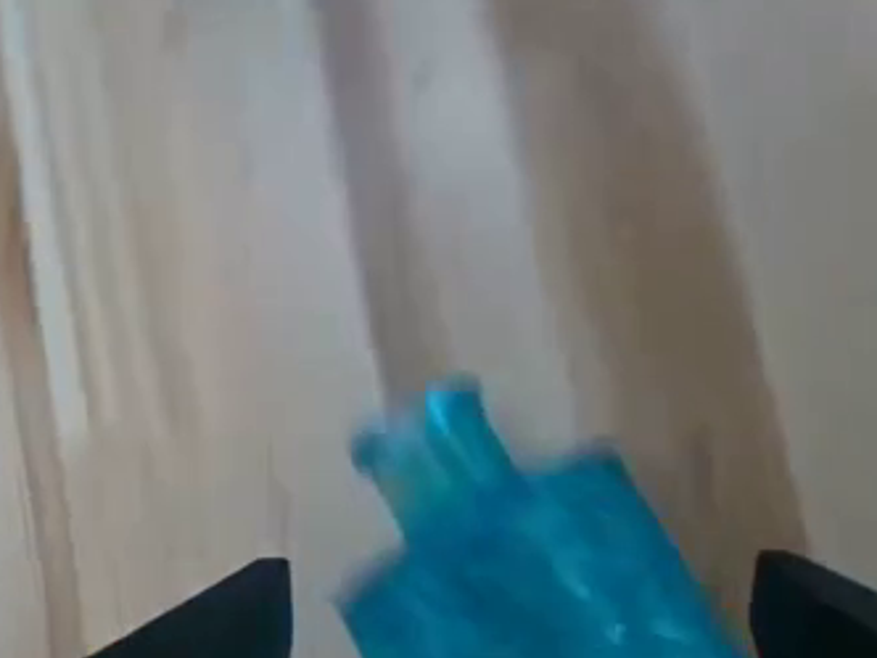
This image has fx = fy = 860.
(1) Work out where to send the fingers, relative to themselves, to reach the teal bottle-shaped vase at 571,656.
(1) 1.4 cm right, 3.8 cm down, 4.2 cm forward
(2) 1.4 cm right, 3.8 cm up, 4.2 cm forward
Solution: (1) 1.4 cm right, 3.8 cm down, 4.2 cm forward
